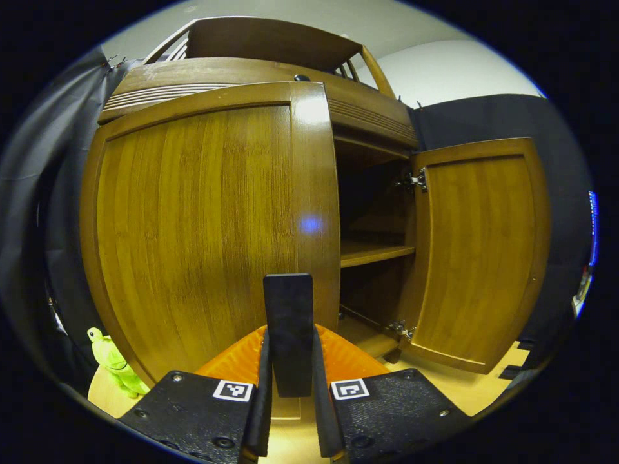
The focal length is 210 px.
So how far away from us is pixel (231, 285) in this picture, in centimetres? approximately 15.1 centimetres
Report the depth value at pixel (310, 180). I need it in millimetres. approximately 150 millimetres
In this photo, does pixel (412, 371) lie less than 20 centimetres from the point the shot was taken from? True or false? true
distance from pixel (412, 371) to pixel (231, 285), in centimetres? approximately 14.3 centimetres
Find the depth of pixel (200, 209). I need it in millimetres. approximately 144 millimetres
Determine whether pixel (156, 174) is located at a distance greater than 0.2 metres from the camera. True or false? false
